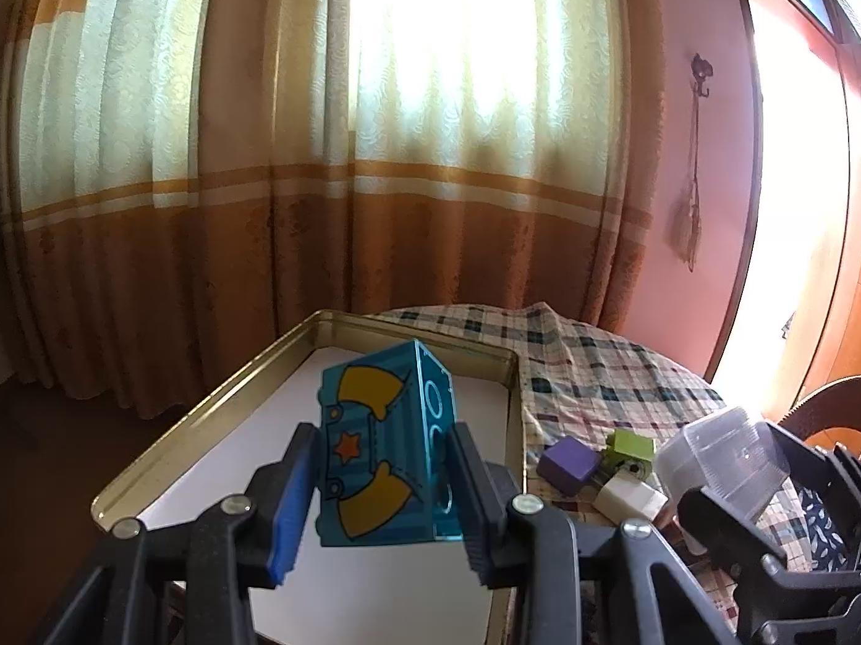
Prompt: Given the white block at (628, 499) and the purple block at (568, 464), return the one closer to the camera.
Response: The white block is in front.

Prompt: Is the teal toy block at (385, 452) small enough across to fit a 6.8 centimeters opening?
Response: yes

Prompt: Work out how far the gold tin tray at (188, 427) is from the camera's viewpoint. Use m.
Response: About 0.209 meters from the camera.

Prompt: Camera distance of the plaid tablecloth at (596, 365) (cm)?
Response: That's 39.8 centimeters.

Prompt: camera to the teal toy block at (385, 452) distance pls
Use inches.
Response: The depth is 4.2 inches.

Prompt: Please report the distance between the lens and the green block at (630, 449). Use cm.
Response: Somewhere near 23.4 centimeters.

